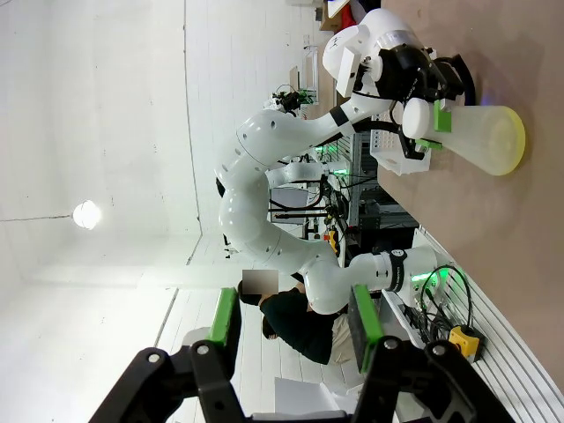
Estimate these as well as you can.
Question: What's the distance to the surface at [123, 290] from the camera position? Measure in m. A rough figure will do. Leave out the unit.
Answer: 3.44

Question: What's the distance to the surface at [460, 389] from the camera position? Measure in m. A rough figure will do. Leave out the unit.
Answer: 0.07

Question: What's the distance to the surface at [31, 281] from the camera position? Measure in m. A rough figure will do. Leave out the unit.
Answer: 3.32

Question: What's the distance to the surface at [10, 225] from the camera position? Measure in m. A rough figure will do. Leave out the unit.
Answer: 3.27

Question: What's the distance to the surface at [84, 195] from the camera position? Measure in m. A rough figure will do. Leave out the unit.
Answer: 4.30

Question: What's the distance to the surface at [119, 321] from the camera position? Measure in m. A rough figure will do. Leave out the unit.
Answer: 2.98

